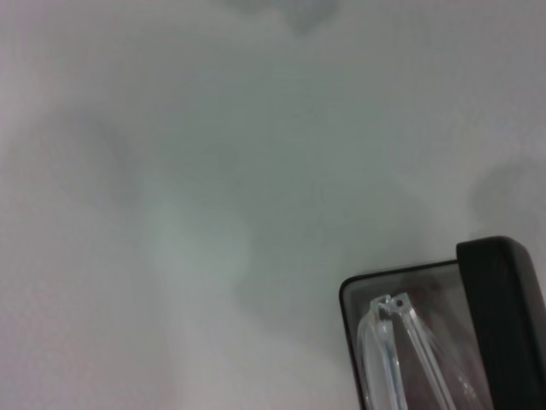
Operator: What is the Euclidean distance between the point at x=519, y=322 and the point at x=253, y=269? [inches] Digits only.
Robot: 4.7
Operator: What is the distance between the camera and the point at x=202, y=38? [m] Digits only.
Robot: 0.273
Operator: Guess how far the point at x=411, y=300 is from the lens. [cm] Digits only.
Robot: 22.3
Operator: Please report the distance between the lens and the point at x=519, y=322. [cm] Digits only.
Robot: 15.6
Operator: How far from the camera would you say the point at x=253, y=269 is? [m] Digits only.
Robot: 0.243
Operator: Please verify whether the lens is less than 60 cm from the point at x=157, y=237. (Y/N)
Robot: Y
